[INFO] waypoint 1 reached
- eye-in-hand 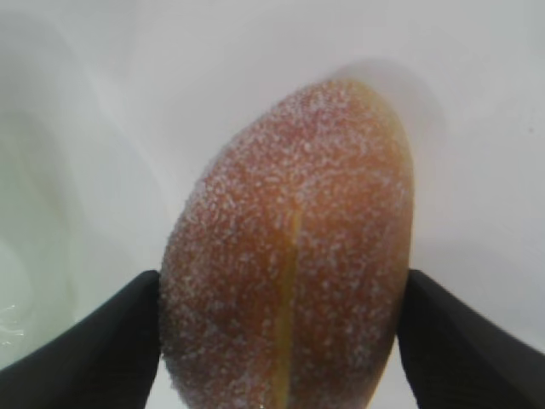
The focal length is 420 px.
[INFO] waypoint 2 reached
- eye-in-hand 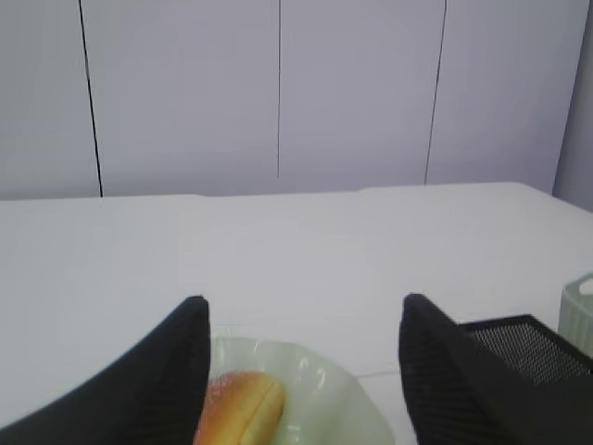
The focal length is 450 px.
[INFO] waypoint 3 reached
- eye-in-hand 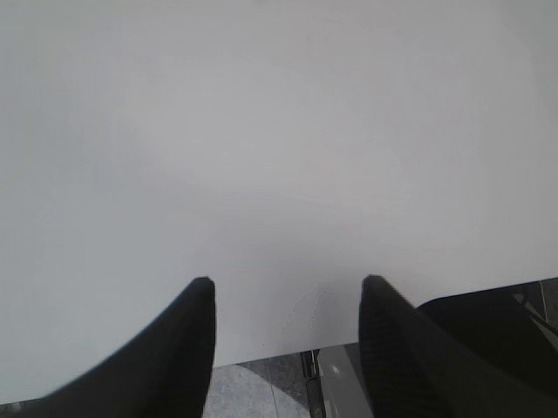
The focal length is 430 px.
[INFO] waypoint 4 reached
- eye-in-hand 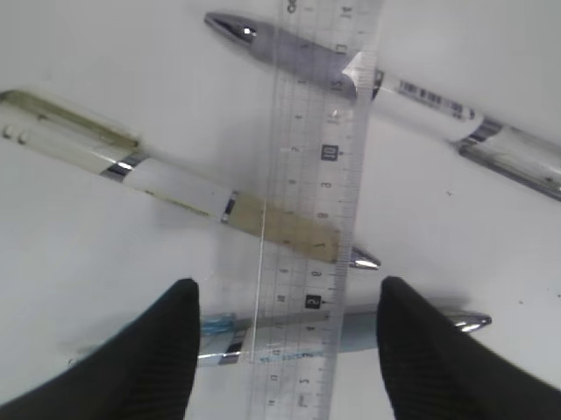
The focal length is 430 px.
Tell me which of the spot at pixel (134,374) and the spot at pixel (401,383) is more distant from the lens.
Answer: spot at pixel (401,383)
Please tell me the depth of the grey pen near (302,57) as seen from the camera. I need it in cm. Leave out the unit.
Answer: 12.4
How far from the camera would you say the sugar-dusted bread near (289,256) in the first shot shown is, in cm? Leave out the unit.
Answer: 8.7
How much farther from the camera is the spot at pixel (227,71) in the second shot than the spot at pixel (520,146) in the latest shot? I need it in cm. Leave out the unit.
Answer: 81.9
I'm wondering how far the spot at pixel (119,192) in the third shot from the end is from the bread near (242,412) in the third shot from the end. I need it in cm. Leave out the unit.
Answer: 77.8
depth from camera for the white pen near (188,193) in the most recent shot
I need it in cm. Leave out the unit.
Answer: 13.2
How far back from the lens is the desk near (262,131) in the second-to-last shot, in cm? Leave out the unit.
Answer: 35.8
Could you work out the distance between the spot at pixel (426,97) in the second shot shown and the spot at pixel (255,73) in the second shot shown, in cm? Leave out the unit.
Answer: 39.7
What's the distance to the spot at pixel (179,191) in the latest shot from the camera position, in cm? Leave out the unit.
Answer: 13.2
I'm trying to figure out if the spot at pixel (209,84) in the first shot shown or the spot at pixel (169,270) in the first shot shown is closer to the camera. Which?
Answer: spot at pixel (169,270) in the first shot shown
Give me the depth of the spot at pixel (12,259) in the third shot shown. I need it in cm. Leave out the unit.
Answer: 35.9
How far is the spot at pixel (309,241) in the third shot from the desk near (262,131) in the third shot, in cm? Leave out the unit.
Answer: 10.0
